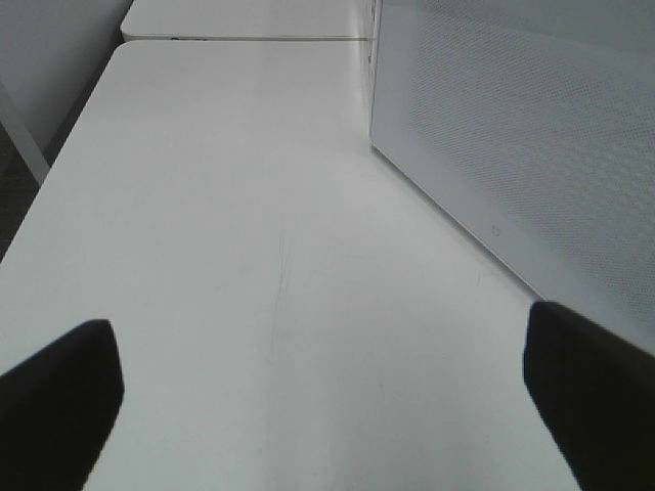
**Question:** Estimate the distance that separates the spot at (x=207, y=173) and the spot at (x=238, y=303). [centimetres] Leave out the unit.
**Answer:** 16.9

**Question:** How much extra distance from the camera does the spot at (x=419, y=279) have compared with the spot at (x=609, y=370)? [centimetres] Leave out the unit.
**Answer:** 34.2

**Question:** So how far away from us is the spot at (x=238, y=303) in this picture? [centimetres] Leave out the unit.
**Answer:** 42.0

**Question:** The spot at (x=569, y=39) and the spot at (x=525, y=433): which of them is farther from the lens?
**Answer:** spot at (x=525, y=433)

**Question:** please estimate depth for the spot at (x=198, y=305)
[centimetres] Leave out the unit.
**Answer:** 41.9

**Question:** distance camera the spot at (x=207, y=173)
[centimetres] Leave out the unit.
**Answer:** 52.9

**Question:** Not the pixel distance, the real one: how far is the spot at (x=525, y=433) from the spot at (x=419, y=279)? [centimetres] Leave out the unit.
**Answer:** 14.0

